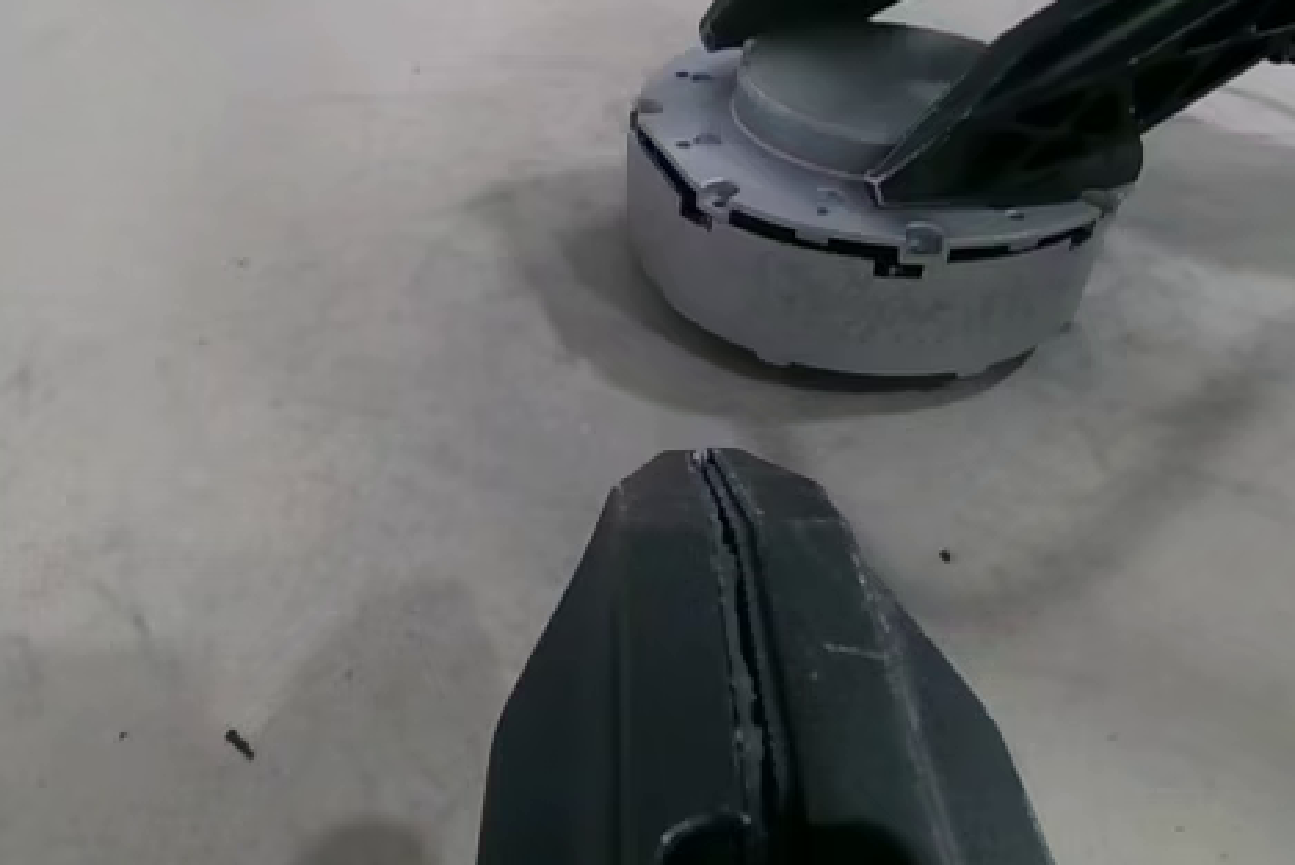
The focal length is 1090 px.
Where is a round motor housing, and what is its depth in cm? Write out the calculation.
Location: (766, 239)
Endpoints: (628, 171), (1105, 224)
Apparent size = sqrt((1105 - 628)**2 + (224 - 171)**2) = 480 px
Physical size ~ 8.0 cm
Distance = focal length * physical size / apparent size = 1090 * 8.0 / 480 = 18.2 cm
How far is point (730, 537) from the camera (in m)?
0.076
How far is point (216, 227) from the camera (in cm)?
21.1
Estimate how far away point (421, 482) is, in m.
0.162
